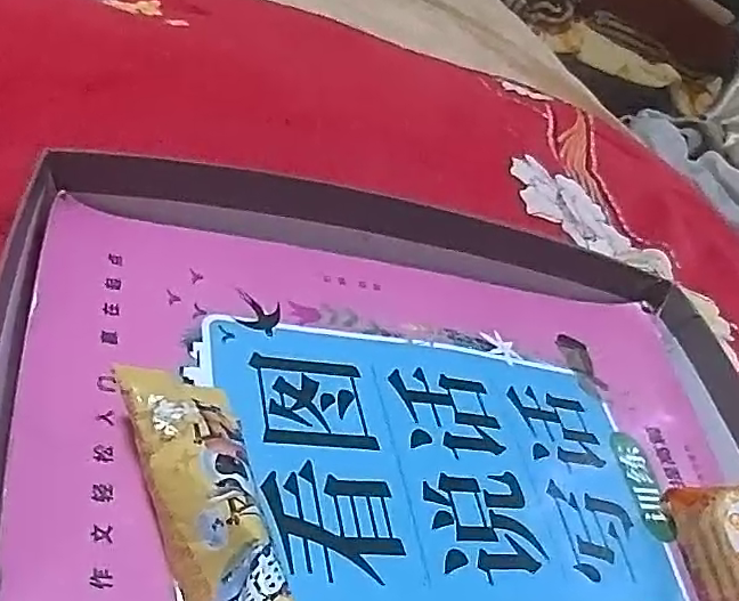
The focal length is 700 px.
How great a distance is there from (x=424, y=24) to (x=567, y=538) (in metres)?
0.68

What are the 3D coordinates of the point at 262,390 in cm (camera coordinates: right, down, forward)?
(-3.4, 2.9, 22.1)

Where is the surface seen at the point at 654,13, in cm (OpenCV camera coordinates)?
(73.9, -78.7, 162.9)

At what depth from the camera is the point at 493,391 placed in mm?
263

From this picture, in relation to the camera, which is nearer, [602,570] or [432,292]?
[602,570]

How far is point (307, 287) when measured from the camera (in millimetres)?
269

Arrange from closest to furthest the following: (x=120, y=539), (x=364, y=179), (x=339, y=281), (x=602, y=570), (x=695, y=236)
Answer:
1. (x=120, y=539)
2. (x=602, y=570)
3. (x=339, y=281)
4. (x=364, y=179)
5. (x=695, y=236)

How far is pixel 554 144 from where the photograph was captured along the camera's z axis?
1.837ft

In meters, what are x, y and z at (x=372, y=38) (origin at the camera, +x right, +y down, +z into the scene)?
(0.009, -0.235, 0.597)

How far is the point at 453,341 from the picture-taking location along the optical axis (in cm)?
27.8

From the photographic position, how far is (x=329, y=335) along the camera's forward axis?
25.4 cm

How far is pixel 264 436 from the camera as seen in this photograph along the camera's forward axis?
206 mm

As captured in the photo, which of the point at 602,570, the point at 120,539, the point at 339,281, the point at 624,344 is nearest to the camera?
the point at 120,539

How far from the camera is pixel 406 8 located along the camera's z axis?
81.2cm

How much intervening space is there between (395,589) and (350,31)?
510 mm

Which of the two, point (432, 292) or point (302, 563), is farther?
point (432, 292)

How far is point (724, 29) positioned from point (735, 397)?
5.846 ft

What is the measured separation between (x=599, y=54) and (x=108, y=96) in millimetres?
1528

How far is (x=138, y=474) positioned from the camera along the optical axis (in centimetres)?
17.9

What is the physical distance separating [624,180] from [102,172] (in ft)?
1.46

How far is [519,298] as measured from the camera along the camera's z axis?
324 millimetres

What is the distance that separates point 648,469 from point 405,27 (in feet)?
1.92

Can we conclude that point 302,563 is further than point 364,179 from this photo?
No
